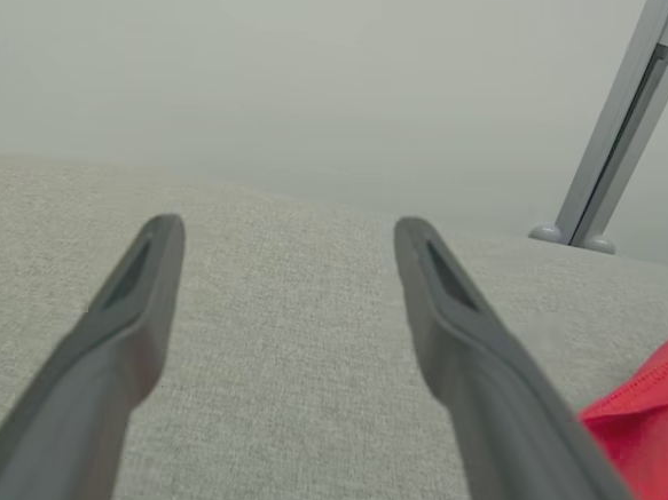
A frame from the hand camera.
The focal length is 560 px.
[request] quick check: the spot at pixel [364, 32] or the spot at pixel [460, 332] closer to cam?
[reply] The spot at pixel [460, 332]
[request] Is the spot at pixel [377, 322] out past 50 cm from the camera?
[reply] No
[request] How much farther away does the spot at pixel [370, 148] sit than the spot at pixel [178, 482] (cm)?
[reply] 49 cm
[request] Tell me if the spot at pixel [582, 41] is farther away than the spot at pixel [213, 176].
[reply] No
[request] Measure the straight-line distance from the spot at pixel [460, 332] to the spot at pixel [178, 482]. [cm]
[reply] 17 cm
